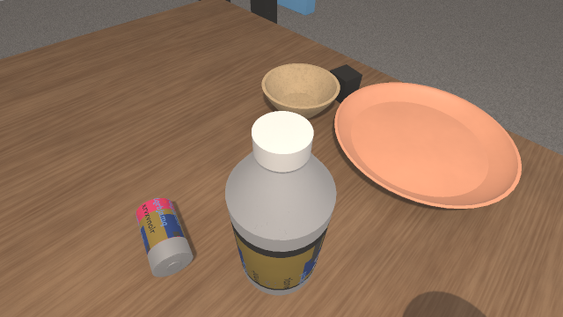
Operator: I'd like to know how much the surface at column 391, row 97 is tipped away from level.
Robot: about 30°
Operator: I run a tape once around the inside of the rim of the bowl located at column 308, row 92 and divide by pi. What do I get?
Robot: about 96 millimetres
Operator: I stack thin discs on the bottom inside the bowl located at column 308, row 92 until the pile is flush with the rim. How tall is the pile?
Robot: about 34 millimetres
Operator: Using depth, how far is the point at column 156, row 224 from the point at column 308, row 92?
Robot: about 273 millimetres
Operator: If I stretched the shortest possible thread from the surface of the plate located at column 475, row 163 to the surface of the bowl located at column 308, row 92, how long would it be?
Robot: about 11 millimetres
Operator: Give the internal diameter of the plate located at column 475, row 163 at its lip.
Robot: about 205 millimetres
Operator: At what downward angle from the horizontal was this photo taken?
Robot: about 49°
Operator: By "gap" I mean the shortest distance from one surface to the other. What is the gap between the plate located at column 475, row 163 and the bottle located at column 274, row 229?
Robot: about 85 millimetres
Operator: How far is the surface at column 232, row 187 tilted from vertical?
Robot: about 34°
